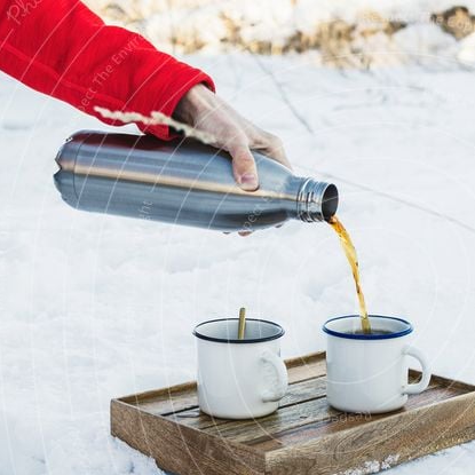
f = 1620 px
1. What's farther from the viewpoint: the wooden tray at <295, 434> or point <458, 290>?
point <458, 290>
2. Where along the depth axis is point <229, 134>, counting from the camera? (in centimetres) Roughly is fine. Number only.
145
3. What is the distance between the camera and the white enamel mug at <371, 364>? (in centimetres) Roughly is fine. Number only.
150
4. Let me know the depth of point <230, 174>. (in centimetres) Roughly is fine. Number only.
147
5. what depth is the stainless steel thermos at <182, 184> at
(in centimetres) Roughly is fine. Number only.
148
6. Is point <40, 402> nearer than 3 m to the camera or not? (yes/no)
yes
